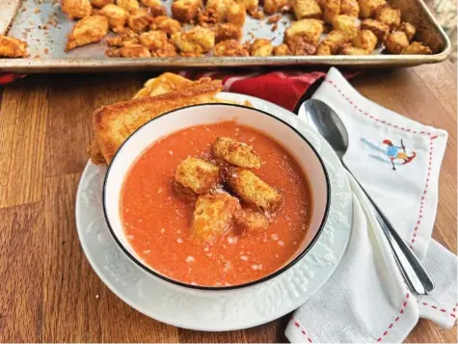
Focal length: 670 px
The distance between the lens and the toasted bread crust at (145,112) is 518 millimeters.
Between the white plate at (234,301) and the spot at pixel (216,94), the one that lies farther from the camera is the spot at pixel (216,94).
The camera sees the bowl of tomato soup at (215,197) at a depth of 455 millimeters.
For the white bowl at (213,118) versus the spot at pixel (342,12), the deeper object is the spot at pixel (342,12).
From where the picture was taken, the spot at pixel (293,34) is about 678 millimeters away.
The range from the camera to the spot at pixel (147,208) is 459 millimeters.
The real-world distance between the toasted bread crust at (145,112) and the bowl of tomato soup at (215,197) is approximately 105 millimeters.
